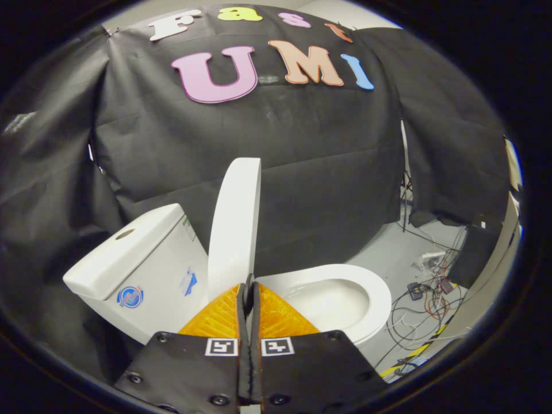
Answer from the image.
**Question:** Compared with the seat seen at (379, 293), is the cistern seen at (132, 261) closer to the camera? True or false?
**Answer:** True.

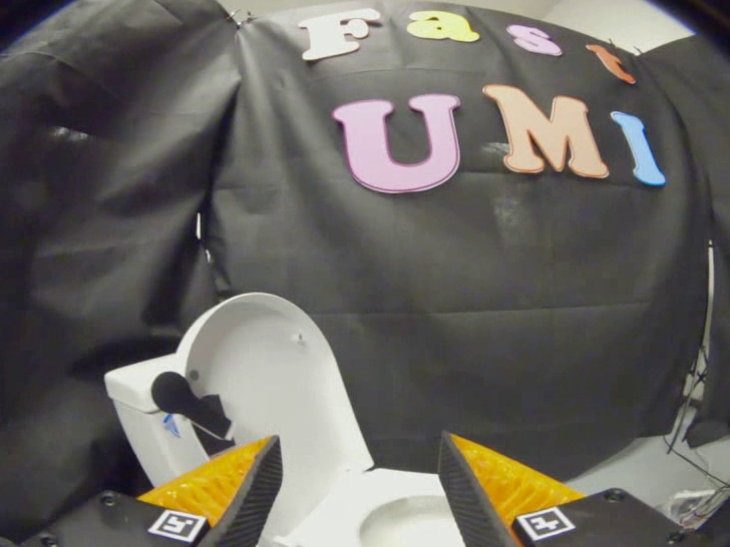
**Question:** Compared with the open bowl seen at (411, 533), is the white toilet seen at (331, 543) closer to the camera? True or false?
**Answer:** True.

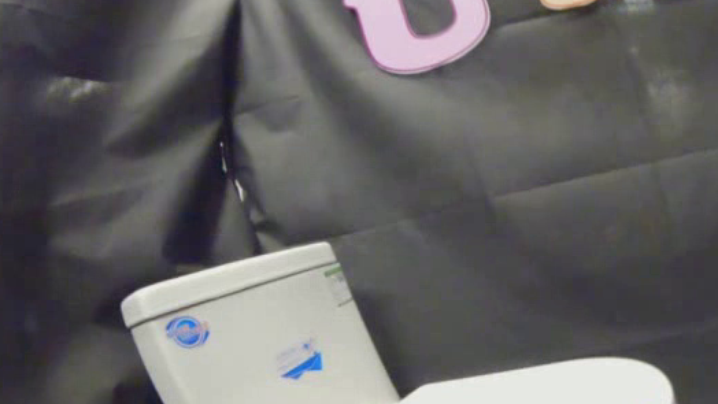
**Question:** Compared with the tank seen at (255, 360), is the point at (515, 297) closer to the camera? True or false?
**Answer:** False.

